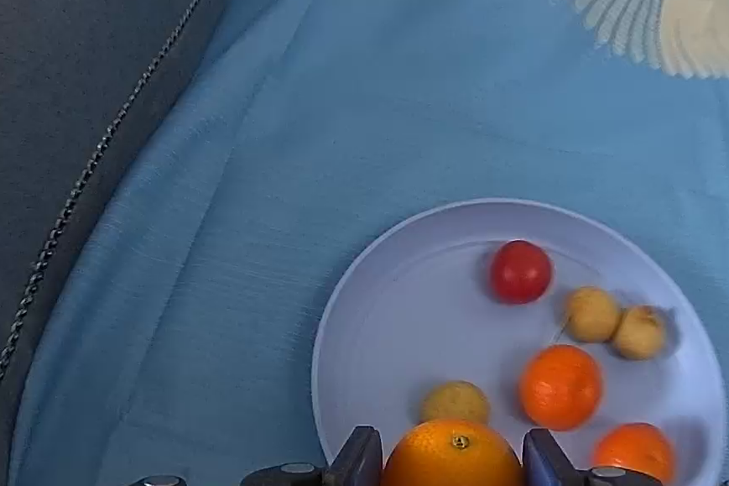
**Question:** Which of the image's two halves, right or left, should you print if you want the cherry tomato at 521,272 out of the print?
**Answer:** Left.

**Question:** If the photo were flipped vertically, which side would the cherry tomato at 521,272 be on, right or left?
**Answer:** Right.

